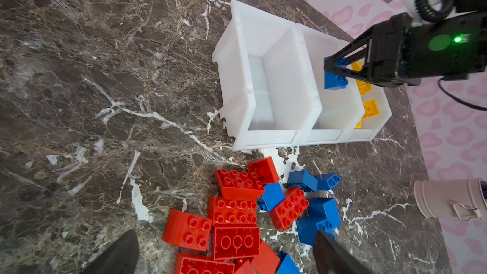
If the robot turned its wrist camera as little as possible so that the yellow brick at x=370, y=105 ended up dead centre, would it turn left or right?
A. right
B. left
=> A
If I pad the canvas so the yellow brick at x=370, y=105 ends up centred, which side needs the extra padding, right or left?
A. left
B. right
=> B
